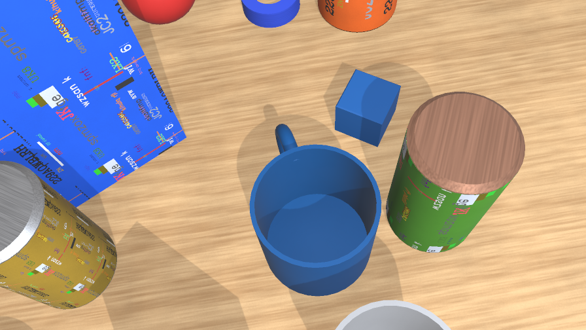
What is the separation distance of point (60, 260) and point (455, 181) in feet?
0.79

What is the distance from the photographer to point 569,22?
1.550ft

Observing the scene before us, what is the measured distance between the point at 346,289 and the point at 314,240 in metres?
0.04

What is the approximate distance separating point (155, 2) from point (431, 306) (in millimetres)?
336

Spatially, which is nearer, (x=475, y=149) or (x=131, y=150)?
(x=475, y=149)

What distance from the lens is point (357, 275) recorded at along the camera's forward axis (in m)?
0.37

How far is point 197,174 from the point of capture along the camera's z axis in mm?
428

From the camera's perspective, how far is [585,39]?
463 mm

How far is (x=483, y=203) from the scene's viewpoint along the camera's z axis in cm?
30.0

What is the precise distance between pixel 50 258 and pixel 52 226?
2.2 centimetres

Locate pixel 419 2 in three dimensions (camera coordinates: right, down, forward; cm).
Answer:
(12.0, -15.3, 49.2)

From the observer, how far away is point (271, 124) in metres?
0.44

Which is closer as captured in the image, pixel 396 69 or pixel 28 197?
pixel 28 197

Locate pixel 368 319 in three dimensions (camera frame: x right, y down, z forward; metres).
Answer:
(0.043, 0.088, 0.296)

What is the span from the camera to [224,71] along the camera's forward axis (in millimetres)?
471

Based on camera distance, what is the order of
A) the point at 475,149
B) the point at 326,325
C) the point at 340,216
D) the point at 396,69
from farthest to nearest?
the point at 396,69 > the point at 340,216 > the point at 326,325 > the point at 475,149

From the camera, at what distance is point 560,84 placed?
0.45 meters

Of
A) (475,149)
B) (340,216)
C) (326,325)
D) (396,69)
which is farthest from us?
(396,69)

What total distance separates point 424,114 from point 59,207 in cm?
22.4

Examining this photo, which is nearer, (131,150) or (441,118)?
(441,118)

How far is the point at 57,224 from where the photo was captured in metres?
0.31

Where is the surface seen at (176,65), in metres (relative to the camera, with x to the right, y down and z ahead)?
(-0.107, -0.091, 0.477)

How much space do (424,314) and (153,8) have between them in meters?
0.34
